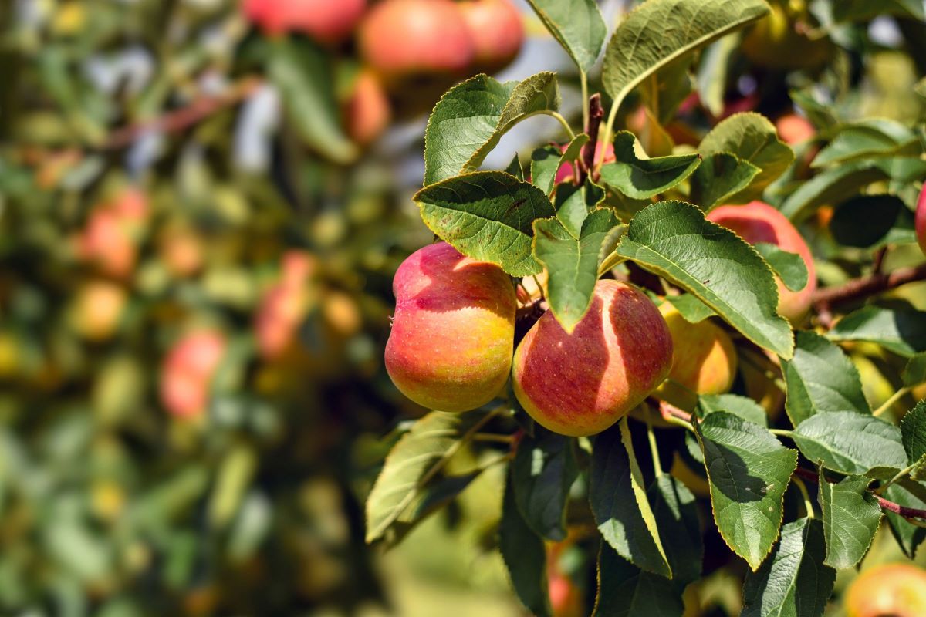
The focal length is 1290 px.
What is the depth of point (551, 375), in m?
0.565
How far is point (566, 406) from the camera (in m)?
0.566
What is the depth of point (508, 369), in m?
0.592
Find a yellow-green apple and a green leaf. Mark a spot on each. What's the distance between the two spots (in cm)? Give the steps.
Yellow-green apple: at (450, 329), depth ≈ 57.3 cm
Green leaf: at (710, 268), depth ≈ 53.9 cm
Offset in the image plane ≈ 11.2 cm
Depth offset = 57.3 − 53.9 = 3.4 cm
Total distance = √(offset in the image plane² + depth offset²) = √(11.2² + 3.4²) = 11.7 cm
